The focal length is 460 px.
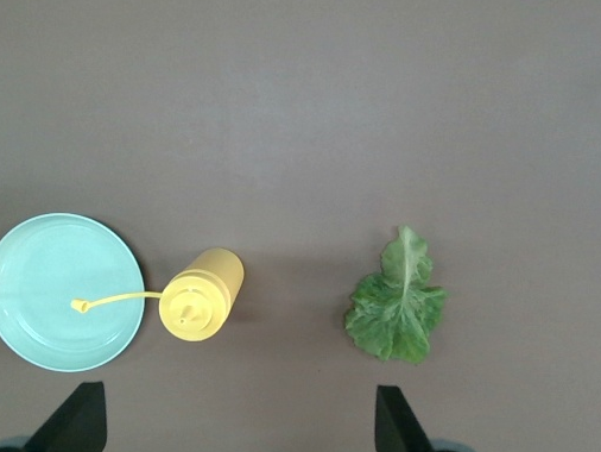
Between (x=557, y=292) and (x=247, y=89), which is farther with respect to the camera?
(x=557, y=292)

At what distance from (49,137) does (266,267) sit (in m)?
0.31

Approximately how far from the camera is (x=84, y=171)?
0.55 m

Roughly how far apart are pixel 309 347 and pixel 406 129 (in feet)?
0.98

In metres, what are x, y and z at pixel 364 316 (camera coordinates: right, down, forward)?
(0.078, 0.112, 0.571)

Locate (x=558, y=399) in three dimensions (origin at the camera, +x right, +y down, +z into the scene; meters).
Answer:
(0.334, 0.224, 0.608)

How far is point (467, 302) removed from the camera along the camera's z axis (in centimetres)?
59.0

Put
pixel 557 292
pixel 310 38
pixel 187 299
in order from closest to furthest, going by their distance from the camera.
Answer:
pixel 187 299 < pixel 310 38 < pixel 557 292

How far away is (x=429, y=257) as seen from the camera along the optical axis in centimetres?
58.3

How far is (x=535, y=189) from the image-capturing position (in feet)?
1.90

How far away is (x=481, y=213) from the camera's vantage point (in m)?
0.58

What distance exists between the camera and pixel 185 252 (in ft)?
1.87

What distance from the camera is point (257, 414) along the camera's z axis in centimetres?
59.5

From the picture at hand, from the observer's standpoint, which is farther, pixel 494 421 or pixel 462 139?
pixel 494 421

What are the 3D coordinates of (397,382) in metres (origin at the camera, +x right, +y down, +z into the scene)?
(0.124, 0.202, 0.598)

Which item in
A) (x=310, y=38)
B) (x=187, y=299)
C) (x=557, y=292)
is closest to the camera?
(x=187, y=299)

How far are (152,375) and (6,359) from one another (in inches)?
7.59

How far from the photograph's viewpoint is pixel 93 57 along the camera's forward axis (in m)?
0.54

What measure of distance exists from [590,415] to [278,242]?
1.527 feet

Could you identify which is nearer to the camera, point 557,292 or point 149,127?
point 149,127

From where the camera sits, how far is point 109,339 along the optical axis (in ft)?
1.85

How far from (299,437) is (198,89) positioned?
1.511ft

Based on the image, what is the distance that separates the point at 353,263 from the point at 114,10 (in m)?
0.42
